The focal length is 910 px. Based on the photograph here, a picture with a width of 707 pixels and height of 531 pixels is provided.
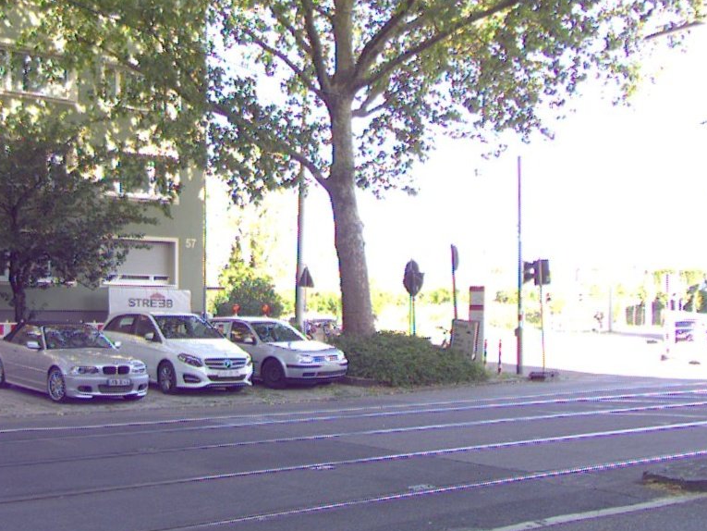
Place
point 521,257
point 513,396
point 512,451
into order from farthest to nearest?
point 521,257
point 513,396
point 512,451

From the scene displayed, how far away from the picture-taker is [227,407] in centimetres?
1348

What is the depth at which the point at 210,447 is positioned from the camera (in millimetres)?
9133

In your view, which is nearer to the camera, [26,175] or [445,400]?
[445,400]

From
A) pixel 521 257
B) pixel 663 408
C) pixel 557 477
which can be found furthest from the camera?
pixel 521 257

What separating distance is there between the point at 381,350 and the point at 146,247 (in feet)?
43.9

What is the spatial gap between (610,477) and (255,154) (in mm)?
13551

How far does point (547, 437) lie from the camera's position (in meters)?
10.9

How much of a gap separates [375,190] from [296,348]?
30.1ft

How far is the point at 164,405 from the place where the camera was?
14021mm

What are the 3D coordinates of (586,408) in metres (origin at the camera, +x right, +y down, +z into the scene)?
(3.31, 2.02, 14.24)

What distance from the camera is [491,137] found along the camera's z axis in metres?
31.7

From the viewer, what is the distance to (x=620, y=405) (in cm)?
1485

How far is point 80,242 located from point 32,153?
304cm

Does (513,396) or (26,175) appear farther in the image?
(26,175)

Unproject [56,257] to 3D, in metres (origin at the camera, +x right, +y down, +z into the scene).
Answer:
(-9.79, -0.29, 29.07)

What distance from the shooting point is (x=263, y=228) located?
66.0m

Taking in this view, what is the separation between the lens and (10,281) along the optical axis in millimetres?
25535

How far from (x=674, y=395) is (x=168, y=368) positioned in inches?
350

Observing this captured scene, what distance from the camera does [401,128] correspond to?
26235 millimetres

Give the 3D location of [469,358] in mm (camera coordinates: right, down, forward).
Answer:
(2623, 2109, 22337)

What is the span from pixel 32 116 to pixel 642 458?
23859mm

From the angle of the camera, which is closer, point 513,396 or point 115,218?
point 513,396
